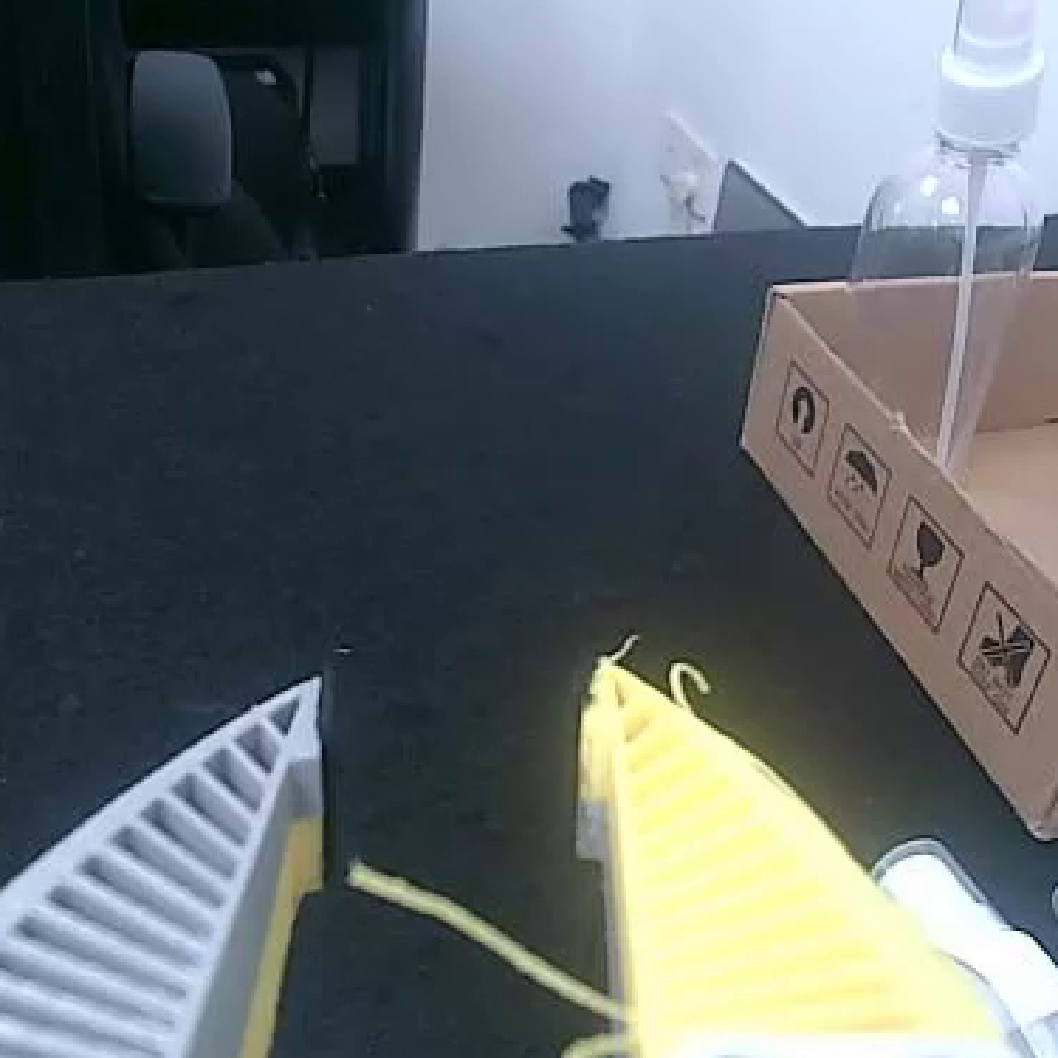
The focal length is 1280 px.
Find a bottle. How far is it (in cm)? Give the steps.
Pixel: (949, 238)
Endpoints: (893, 178), (1040, 228)
Apparent span = sqrt((1040 - 893)**2 + (228 - 178)**2) = 155 px
Real span ~ 3.6 cm
Depth = focal length * real span / apparent span = 1280 * 3.6 / 155 = 29.7 cm
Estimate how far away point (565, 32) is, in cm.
157.2
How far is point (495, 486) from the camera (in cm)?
33.8
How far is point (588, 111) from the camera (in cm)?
163.4
